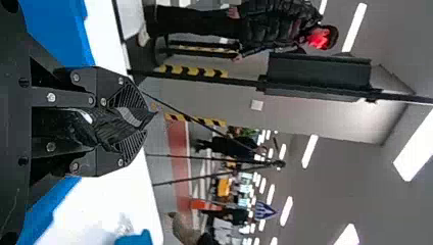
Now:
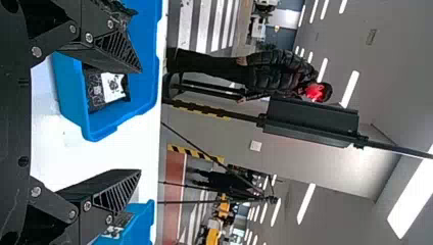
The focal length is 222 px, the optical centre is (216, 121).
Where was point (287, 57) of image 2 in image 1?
[285, 2]
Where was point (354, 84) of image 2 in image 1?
[361, 19]
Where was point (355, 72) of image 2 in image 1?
[362, 5]
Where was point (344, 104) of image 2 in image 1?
[349, 44]
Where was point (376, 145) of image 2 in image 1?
[390, 97]
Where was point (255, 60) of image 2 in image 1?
[248, 10]
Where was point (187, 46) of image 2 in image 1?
[168, 1]
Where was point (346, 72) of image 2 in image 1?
[351, 6]
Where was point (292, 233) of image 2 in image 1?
[299, 176]
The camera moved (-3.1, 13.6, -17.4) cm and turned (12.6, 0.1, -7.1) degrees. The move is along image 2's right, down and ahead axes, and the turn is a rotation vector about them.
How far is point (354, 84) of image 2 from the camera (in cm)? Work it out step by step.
In image 1: (361, 19)
Lens distortion: small
Corrected for the turn = (361, 19) rotated by (-12.6, -0.1, 7.1) degrees = (359, 90)
Shift in y = 90 - 84 = 6 px, too small to triangulate
Depth ≈ 397.5 cm
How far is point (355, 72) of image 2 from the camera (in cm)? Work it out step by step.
In image 1: (362, 5)
Lens distortion: small
Corrected for the turn = (362, 5) rotated by (-12.6, -0.1, 7.1) degrees = (360, 78)
Shift in y = 78 - 72 = 6 px, too small to triangulate
Depth ≈ 397.6 cm
